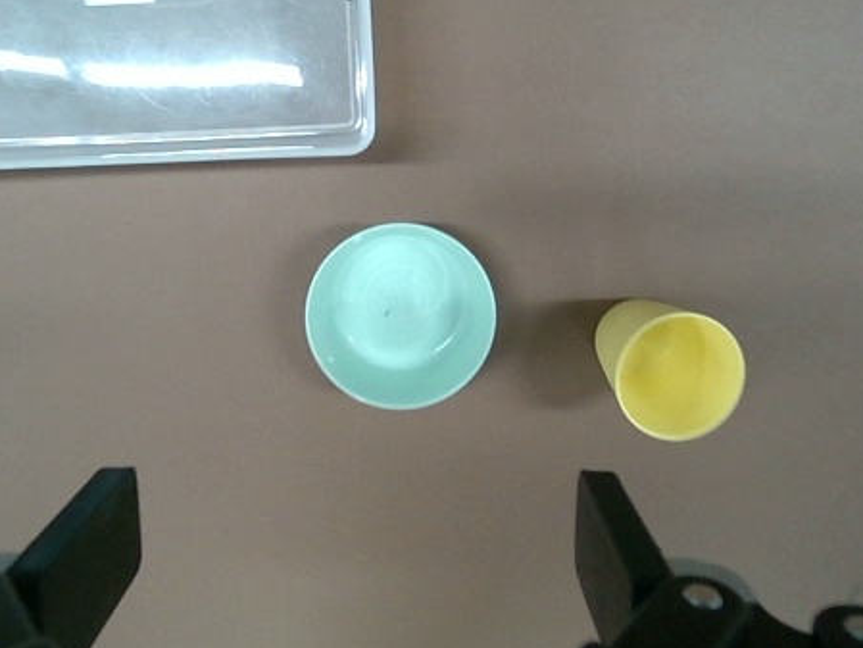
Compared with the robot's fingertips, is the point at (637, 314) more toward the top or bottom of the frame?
Top
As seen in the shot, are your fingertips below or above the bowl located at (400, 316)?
Below
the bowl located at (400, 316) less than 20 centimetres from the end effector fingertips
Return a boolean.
False
